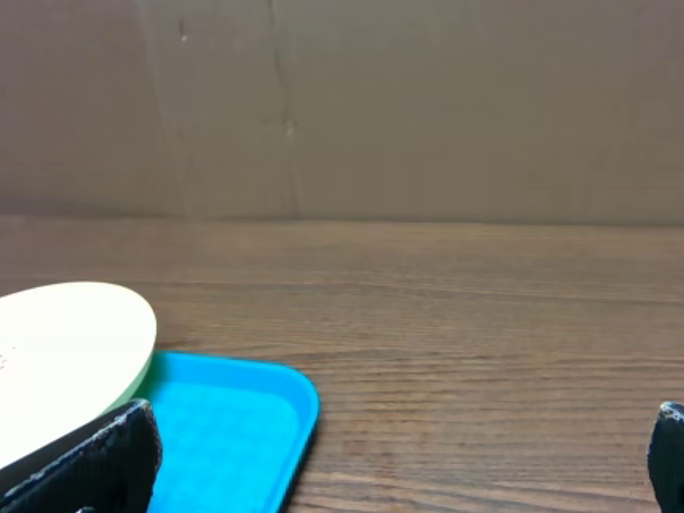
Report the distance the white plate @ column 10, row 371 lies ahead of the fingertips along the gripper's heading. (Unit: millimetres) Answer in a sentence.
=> Moving straight along its axis, the tool tip reaches the level of the white plate @ column 10, row 371 after 222mm.
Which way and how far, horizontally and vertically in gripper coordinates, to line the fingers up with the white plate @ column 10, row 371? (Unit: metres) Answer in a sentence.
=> To center the white plate @ column 10, row 371 on the tool axis, the gripper moves 0.29m left and 0.17m down.
